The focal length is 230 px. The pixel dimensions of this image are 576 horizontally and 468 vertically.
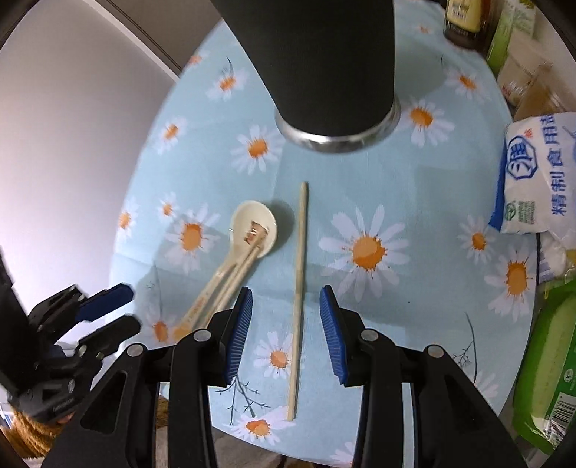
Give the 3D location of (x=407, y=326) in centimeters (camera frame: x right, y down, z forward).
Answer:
(8.3, 6.4, 13.3)

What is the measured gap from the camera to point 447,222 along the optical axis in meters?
0.138

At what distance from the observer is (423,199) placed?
147 mm

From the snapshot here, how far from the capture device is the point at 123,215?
25.1 centimetres

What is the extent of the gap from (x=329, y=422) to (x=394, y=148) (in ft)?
0.741

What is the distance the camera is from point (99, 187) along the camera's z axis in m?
0.969

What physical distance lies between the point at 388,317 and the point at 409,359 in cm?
7.4

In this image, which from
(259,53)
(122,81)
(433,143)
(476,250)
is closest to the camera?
(259,53)

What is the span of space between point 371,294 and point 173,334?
0.601 ft

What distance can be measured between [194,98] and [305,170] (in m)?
0.211

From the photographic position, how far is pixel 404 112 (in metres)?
0.164

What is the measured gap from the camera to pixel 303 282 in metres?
0.162

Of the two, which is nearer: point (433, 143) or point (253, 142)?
point (433, 143)

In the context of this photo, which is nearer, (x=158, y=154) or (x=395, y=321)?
(x=395, y=321)

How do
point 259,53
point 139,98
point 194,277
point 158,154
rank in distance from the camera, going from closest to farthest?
point 259,53 < point 194,277 < point 158,154 < point 139,98

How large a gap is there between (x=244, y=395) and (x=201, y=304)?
8.7cm

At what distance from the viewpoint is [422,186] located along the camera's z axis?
0.149 m

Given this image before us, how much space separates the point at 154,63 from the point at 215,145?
5.332 ft

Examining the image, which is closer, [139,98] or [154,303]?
[154,303]

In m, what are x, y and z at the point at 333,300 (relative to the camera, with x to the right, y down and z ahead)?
(0.023, 0.032, 0.107)

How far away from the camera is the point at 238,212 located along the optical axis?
6.88 inches

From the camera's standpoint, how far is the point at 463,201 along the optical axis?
0.445ft

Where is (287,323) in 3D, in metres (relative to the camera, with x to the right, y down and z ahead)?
(0.000, 0.066, 0.159)
